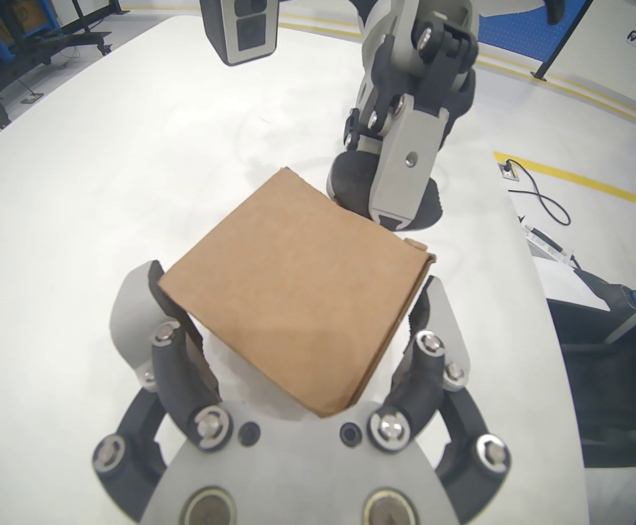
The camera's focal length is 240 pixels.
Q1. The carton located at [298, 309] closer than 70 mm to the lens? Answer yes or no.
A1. No

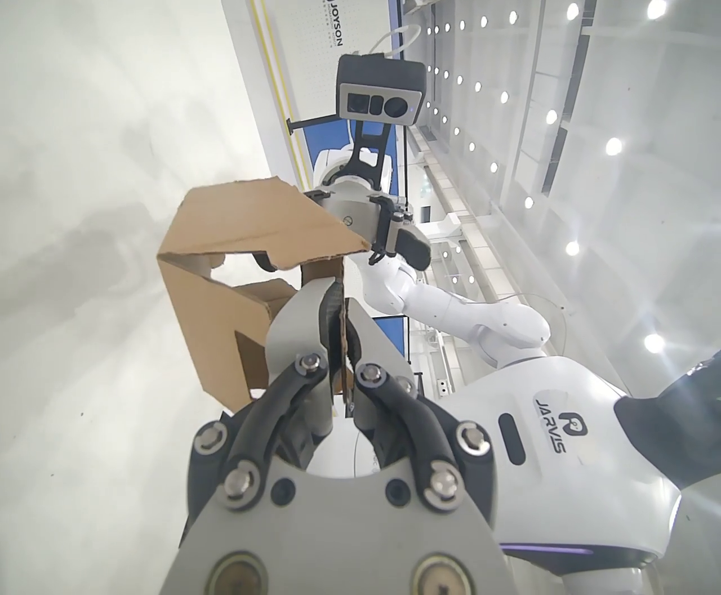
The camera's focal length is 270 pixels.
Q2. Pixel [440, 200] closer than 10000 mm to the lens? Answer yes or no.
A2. Yes

